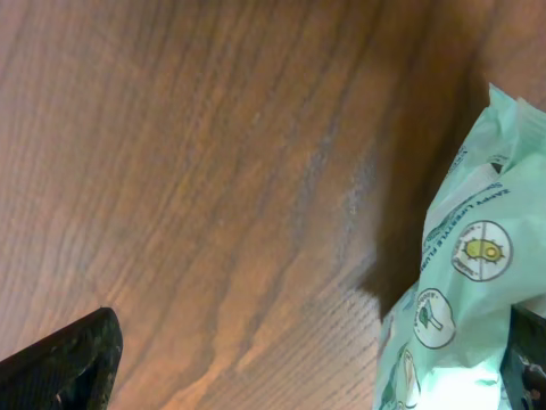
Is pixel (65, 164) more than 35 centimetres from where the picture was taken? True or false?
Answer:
false
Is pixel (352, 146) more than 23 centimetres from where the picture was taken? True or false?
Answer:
false
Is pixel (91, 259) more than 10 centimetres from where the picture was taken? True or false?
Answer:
true
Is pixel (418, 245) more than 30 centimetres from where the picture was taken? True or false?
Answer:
false
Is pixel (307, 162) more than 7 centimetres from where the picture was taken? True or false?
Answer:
true
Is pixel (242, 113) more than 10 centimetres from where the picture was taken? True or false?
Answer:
true
